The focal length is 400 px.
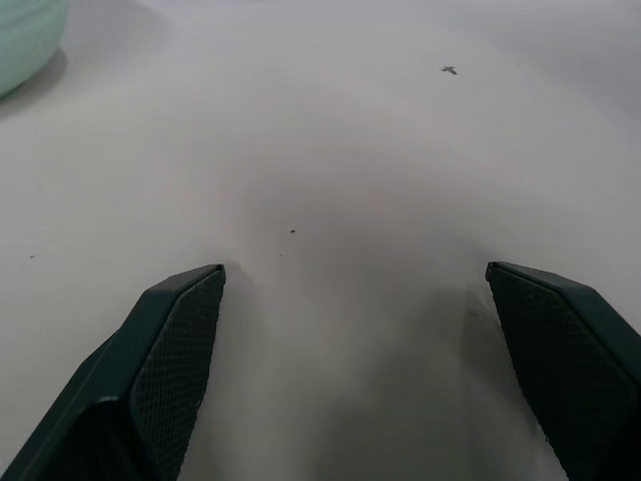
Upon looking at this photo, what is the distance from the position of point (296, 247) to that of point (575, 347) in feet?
0.232

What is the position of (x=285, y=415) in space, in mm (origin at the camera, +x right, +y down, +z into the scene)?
(-7, 37, 85)

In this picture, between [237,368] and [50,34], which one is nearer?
[237,368]

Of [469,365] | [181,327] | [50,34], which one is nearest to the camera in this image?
[181,327]

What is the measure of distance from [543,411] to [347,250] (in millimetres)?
60

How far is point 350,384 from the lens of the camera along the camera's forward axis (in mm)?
89

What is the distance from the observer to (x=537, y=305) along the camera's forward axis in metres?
0.079

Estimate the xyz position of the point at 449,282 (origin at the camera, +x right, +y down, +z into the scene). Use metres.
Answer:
(0.035, 0.011, 0.106)

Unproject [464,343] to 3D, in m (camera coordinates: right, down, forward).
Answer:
(0.035, 0.025, 0.096)

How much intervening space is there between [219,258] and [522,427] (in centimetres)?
8.4

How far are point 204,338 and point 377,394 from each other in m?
0.040

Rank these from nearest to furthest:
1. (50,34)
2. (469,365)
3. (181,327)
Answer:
(181,327), (469,365), (50,34)

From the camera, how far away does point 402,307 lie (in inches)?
4.00

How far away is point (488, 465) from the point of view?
8.0 centimetres

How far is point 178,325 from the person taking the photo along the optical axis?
0.071 meters

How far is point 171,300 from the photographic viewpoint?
0.071 metres

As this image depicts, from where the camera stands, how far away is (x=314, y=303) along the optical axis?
10.2 cm

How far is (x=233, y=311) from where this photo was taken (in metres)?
0.100

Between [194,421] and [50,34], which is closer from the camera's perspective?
[194,421]

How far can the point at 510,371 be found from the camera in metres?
0.093

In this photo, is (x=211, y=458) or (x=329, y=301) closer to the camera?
(x=211, y=458)

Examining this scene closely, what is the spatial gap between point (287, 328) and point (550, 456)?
2.48 inches
